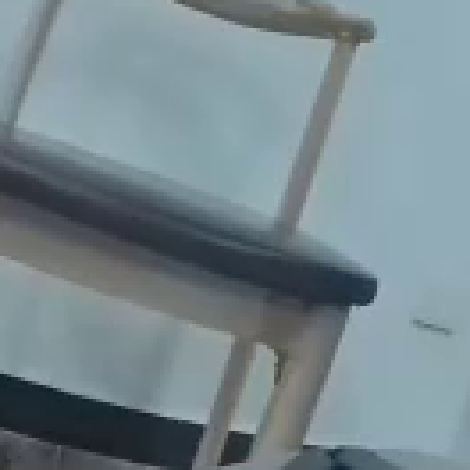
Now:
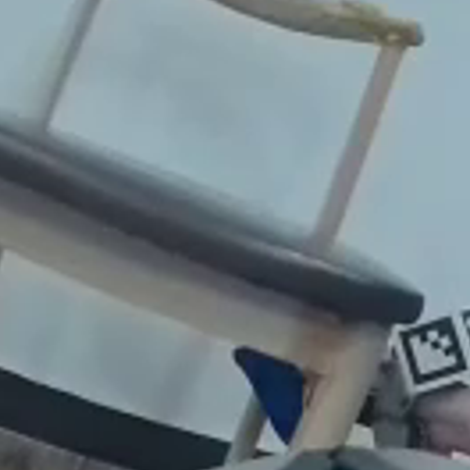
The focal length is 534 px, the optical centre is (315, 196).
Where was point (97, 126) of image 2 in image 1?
[62, 126]
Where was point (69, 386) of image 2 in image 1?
[44, 379]
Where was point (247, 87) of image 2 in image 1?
[206, 82]
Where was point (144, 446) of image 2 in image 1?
[121, 434]
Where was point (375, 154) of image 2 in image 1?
[331, 144]
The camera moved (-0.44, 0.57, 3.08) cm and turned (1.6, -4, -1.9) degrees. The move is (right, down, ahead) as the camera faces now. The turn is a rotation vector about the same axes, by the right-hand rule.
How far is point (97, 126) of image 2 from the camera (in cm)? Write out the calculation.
In image 1: (62, 126)
Lens distortion: too large to triangulate
Depth ≈ 70.0 cm
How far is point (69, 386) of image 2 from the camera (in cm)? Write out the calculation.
In image 1: (44, 379)
Lens distortion: too large to triangulate
Depth ≈ 69.3 cm
